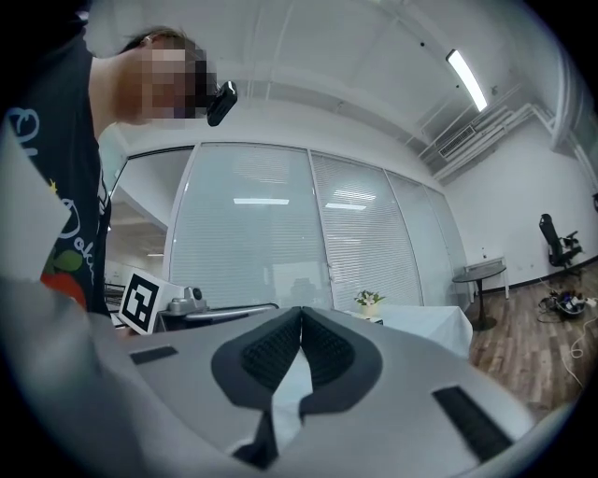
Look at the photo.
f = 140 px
Compared with the table at (415,319), the surface at (372,177) is farther from the lens by 39 inches.
The surface at (284,194) appears at a camera distance of 44 inches.
The distance between the lens and the surface at (194,157) is 39 inches.
The real-world distance between the table at (415,319) and the surface at (284,194) is approximately 48 inches.
Along the camera's viewing axis, the surface at (260,228) is 38 inches out.
From the viewpoint of this photo, the surface at (289,136) is 53 inches away.
Taking depth into account, the surface at (260,228) and the surface at (194,157) are 37 inches apart.
From where the picture was taken, the surface at (184,231) is about 32 inches away.
